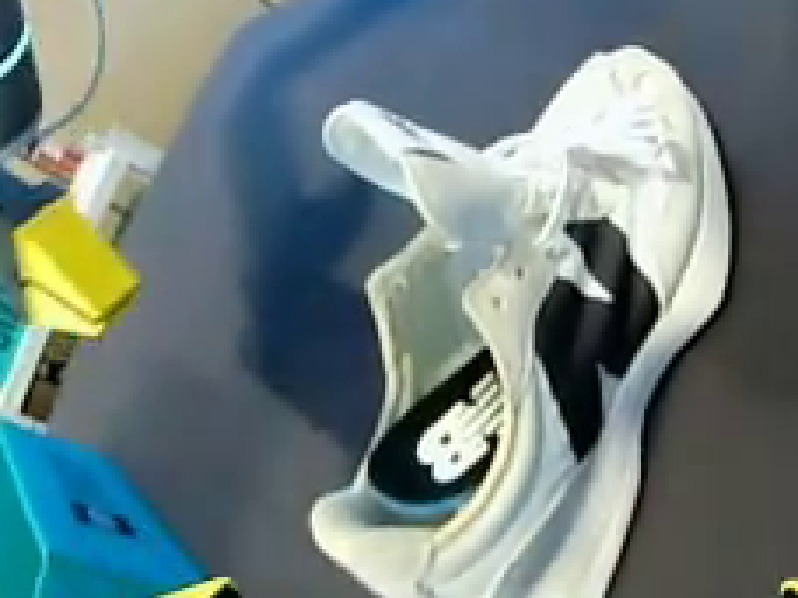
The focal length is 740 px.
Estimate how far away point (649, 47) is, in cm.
42.9
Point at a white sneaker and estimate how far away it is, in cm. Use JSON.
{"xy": [561, 278], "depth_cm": 28.6}
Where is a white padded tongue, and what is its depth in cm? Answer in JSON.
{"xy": [460, 190], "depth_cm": 25.1}
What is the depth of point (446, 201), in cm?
24.5
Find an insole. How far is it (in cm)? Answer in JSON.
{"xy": [435, 452], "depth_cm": 29.0}
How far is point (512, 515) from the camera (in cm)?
26.9
